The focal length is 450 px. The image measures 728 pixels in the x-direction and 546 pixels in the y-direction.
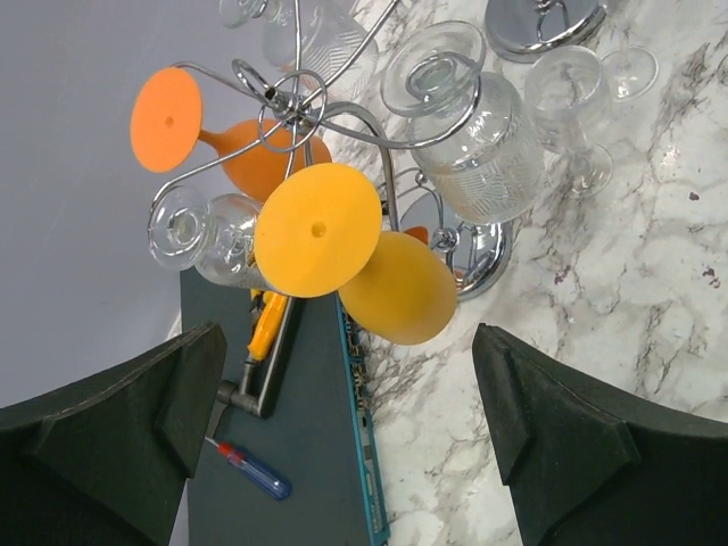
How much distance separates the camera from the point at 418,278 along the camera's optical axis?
0.315m

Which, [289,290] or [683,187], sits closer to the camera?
[289,290]

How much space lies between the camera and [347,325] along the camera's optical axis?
22.52 inches

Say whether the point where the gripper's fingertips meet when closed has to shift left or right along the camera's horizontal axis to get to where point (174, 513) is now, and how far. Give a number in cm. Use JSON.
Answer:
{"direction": "left", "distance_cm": 4.2}

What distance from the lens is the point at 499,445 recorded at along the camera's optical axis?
0.124 meters

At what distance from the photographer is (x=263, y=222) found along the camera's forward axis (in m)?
0.252

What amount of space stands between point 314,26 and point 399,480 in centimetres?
48.0

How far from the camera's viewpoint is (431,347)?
0.545 metres

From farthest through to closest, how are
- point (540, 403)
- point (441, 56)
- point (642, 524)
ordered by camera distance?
point (441, 56)
point (540, 403)
point (642, 524)

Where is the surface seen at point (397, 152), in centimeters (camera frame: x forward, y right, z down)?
(62.7, 4.2, -17.7)

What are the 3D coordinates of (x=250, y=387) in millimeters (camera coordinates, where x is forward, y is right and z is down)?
(590, -155, 144)

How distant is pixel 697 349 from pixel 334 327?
0.385 m

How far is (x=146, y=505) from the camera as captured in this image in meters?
0.097

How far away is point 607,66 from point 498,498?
0.502 meters

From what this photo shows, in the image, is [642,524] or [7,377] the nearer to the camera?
[642,524]

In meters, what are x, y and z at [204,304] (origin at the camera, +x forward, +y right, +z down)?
(0.682, -0.251, 0.039)

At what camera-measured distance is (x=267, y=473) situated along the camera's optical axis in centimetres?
55.8

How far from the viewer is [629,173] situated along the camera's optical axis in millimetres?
478

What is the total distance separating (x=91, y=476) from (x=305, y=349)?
506 millimetres

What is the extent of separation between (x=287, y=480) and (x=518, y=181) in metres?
0.471

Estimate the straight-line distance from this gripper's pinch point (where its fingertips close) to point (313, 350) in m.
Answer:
0.436

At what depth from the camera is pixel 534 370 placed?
0.100 m

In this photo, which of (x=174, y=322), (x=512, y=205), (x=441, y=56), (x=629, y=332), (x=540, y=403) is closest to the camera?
(x=540, y=403)

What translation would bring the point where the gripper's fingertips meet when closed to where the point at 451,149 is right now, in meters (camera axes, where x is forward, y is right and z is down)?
(0.068, 0.047, -0.082)

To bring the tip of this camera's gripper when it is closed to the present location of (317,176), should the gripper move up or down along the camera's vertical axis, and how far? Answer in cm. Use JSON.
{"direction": "up", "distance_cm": 7.4}

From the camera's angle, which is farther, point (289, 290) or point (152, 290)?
point (152, 290)

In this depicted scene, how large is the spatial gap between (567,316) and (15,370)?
0.736m
